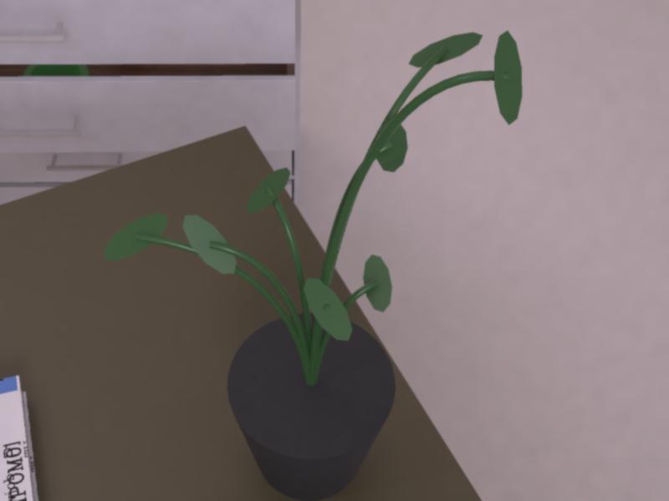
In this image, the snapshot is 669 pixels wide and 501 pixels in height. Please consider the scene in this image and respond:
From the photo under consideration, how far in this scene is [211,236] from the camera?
0.499m

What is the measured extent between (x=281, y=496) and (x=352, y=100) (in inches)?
65.48

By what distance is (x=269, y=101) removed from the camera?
4.568 ft

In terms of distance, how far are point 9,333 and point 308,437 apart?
0.878 ft

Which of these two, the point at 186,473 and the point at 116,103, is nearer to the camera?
the point at 186,473

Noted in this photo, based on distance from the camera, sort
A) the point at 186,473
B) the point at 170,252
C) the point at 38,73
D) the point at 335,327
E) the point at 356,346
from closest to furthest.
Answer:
the point at 335,327, the point at 356,346, the point at 186,473, the point at 170,252, the point at 38,73

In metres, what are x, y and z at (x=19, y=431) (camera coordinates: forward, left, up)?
(0.637, 0.205, -0.118)

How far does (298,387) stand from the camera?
58.6 cm

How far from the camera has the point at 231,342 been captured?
0.711 meters

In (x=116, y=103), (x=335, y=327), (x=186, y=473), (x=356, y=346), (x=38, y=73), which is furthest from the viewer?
(x=38, y=73)

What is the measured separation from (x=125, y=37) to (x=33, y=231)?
2.014ft

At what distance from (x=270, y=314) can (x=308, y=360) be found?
0.165m

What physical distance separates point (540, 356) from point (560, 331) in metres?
0.073

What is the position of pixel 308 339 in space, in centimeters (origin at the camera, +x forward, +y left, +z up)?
(55.6, 1.4, -5.1)

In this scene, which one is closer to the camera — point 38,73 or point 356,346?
point 356,346

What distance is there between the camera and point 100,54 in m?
1.338

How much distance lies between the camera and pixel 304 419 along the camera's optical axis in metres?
0.573

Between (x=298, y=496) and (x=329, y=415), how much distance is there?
0.281ft

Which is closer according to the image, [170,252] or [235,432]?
[235,432]

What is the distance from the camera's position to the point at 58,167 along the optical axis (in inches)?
68.70

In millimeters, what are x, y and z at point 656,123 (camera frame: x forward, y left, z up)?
(2212, -727, 286)

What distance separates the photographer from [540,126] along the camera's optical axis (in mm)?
2194

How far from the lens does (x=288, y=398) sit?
58.1 centimetres
